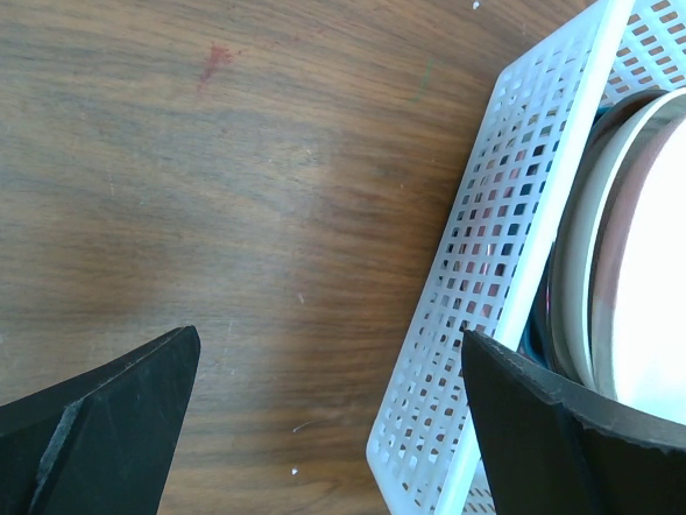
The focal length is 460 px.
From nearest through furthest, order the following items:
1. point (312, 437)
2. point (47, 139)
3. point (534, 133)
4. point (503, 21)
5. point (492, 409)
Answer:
point (492, 409), point (47, 139), point (534, 133), point (312, 437), point (503, 21)

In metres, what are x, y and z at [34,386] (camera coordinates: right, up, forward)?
(-0.131, -0.055, 0.193)

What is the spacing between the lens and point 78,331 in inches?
7.83

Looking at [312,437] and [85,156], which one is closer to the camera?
[85,156]

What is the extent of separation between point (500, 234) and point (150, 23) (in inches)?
7.35

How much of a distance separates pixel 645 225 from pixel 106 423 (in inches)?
9.68

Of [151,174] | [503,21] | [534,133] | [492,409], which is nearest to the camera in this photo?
[492,409]

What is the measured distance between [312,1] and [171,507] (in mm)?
268

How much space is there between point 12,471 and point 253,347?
17.4 centimetres

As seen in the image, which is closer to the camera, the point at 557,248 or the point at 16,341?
the point at 16,341

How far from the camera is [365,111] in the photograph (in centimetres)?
25.7

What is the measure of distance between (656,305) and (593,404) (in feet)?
0.641

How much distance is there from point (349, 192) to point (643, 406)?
0.197 m

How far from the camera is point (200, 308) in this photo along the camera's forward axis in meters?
0.224

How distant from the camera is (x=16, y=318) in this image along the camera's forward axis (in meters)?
0.187

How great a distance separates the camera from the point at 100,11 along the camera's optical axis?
18.9cm

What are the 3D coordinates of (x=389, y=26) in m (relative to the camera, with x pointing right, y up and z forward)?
(0.027, 0.132, 0.259)

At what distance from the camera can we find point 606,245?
0.205 meters

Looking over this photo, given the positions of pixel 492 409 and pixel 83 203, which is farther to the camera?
pixel 83 203

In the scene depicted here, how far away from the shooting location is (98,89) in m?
0.192

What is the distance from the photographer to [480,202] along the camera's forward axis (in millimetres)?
256

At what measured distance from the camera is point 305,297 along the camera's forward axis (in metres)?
0.252

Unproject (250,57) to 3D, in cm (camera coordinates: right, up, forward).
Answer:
(-4.5, 9.7, 22.2)
